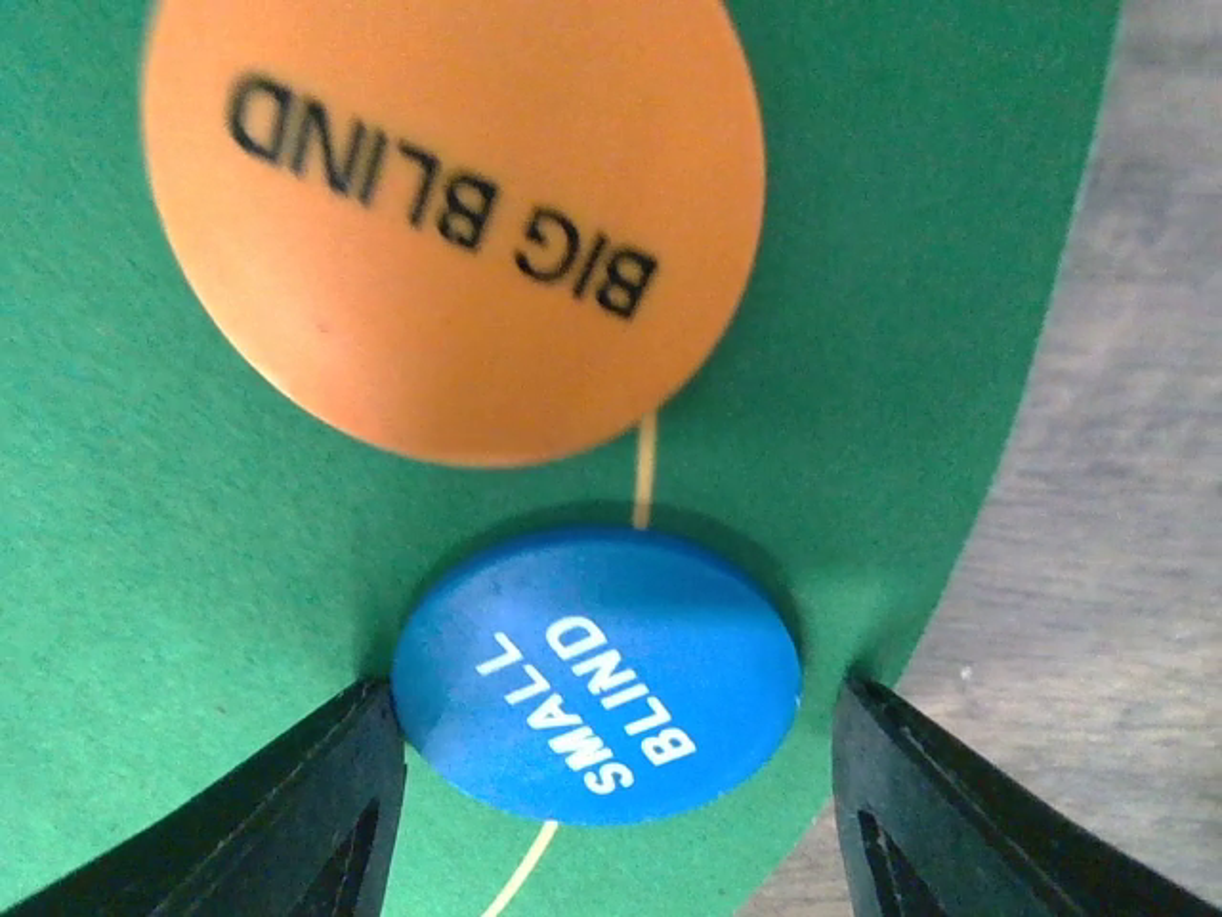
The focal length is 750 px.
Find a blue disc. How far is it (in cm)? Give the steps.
Location: (592, 677)
Opposite edges: (392, 676), (799, 676)
Size in the image = 799 - 392 = 407 px
True size: about 4.8 cm
Depth = focal length * true size / size in the image = 750 * 4.8 / 407 = 8.8 cm
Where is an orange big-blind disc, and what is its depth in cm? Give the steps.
Location: (468, 220)
Opposite edges: (168, 233), (758, 233)
Size in the image = 758 - 168 = 590 px
True size: about 5.0 cm
Depth = focal length * true size / size in the image = 750 * 5.0 / 590 = 6.4 cm
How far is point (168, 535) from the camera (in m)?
0.081
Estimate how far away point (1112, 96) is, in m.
0.061
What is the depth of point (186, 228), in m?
0.062
